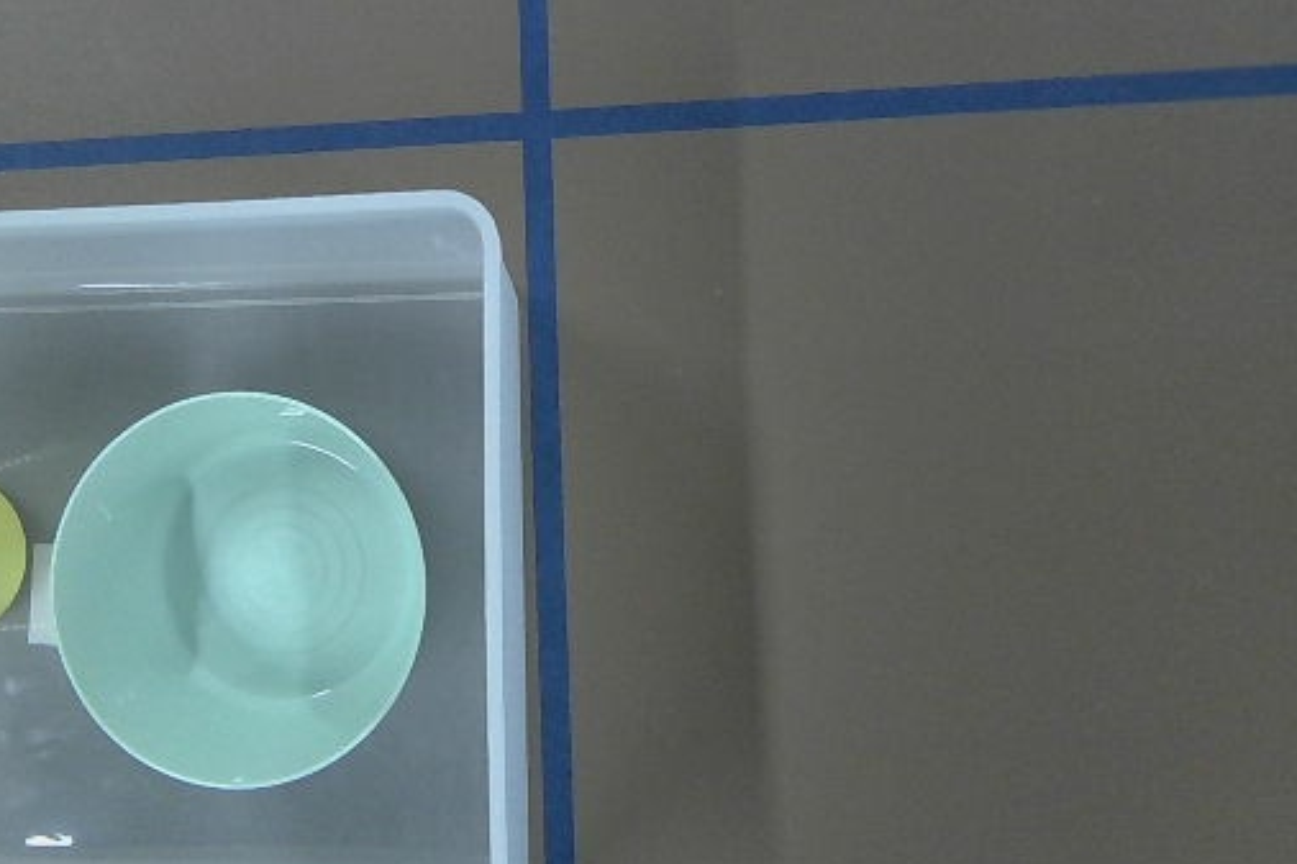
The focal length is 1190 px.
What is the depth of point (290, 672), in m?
0.409
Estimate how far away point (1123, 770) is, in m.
0.372
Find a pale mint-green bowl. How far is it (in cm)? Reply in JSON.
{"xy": [237, 565], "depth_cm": 41.5}
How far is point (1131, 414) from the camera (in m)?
0.379
